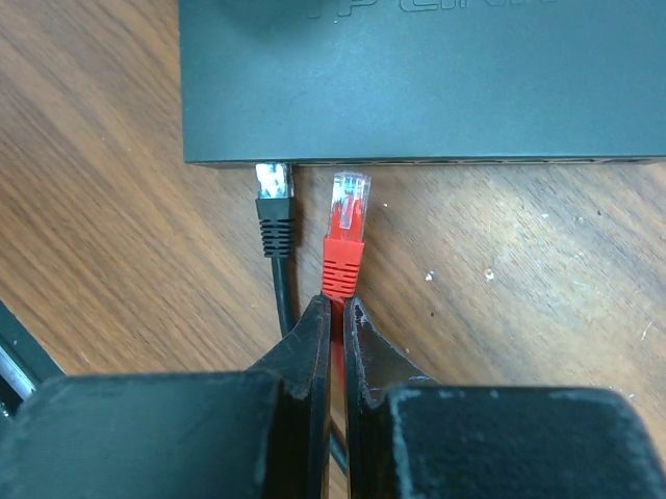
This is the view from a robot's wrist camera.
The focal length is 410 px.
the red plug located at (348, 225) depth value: 5.2in
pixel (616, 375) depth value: 5.9in
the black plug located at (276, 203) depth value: 5.7in
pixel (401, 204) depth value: 6.1in
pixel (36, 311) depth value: 7.4in
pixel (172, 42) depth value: 6.4in
